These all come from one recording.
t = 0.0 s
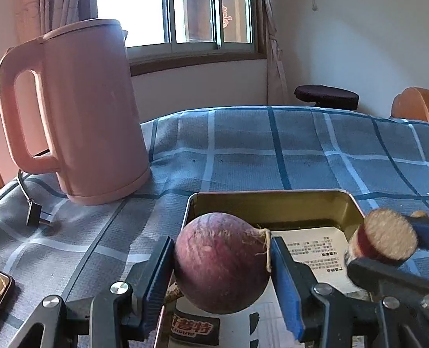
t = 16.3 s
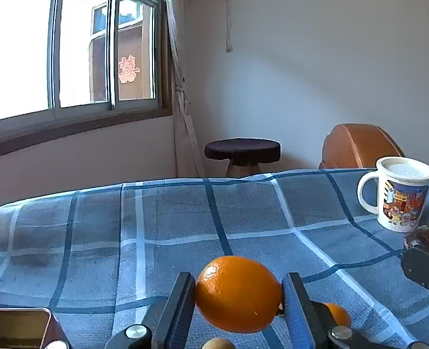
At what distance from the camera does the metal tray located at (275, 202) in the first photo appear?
around 21.5 cm
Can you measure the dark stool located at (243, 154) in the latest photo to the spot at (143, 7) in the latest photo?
around 156.0 cm
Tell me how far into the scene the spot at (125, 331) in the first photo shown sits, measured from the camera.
around 6.0 cm
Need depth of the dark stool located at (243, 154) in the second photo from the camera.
around 209.7 cm
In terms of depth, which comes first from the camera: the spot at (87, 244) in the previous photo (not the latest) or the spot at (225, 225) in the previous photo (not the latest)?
the spot at (225, 225) in the previous photo (not the latest)
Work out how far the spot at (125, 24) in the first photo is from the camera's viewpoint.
around 104.0 cm
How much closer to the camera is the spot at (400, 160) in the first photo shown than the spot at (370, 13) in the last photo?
155.9 cm
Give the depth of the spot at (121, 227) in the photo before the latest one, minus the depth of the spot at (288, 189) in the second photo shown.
-17.2 cm
